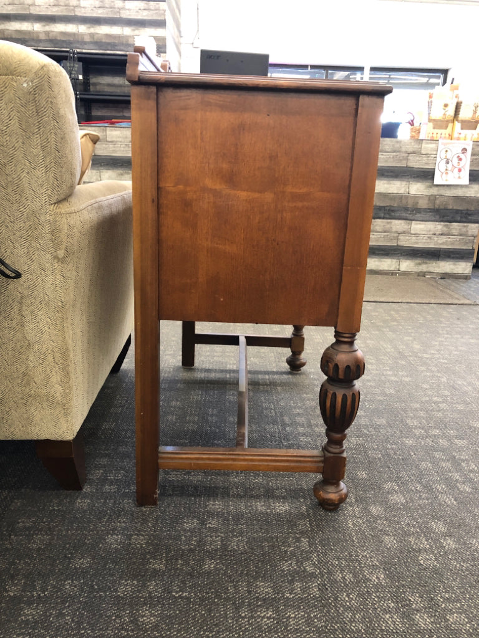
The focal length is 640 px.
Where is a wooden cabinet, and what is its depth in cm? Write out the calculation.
Position in the image: (251, 238)
Edges: (251, 79), (251, 468)
Size in the image = 468 - 79 = 389 px
Physical size ≈ 81.1 cm
Distance from the camera = focal length × physical size / size in the image = 640 × 81.1 / 389 = 133.4 cm
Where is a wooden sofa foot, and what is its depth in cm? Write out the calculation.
Position in the image: (64, 460)
Edges: (48, 440), (83, 485)
Size in the image = √((83 - 48)² + (485 - 440)²) = 57 px
Physical size ≈ 13.0 cm
Distance from the camera = focal length × physical size / size in the image = 640 × 13.0 / 57 = 146.0 cm
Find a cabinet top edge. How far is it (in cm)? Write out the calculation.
Position in the image: (259, 82)
Edges: (127, 78), (391, 88)
Size in the image = √((391 - 127)² + (88 - 78)²) = 264 px
Physical size ≈ 51.7 cm
Distance from the camera = focal length × physical size / size in the image = 640 × 51.7 / 264 = 125.3 cm
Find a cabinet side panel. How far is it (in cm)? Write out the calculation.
Position in the image: (254, 204)
Edges: (246, 321), (259, 91)
Size in the image = √((259 - 246)² + (321 - 91)²) = 230 px
Physical size ≈ 47.7 cm
Distance from the camera = focal length × physical size / size in the image = 640 × 47.7 / 230 = 132.7 cm
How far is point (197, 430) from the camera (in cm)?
182.0
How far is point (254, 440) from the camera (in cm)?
177.4
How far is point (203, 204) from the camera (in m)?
1.32
